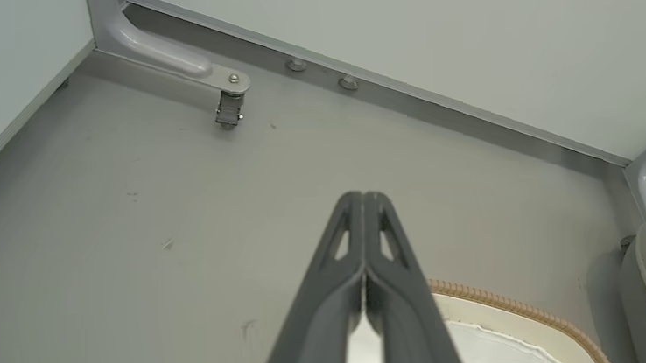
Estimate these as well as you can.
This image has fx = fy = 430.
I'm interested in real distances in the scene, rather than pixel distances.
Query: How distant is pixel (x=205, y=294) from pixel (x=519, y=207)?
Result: 51.6 cm
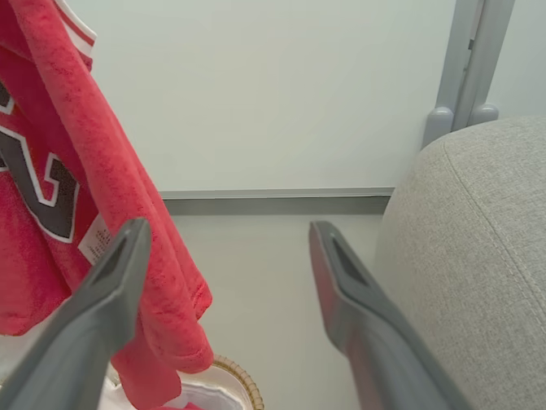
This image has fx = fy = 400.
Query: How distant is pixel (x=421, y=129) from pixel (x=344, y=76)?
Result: 16.2 cm
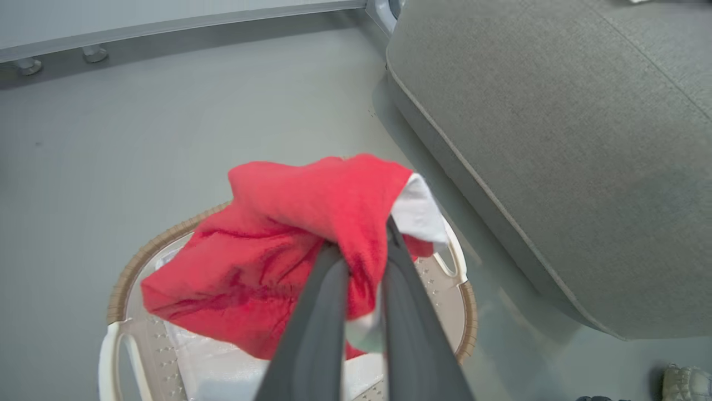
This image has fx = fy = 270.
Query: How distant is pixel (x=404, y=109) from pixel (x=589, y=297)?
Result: 36.5 cm
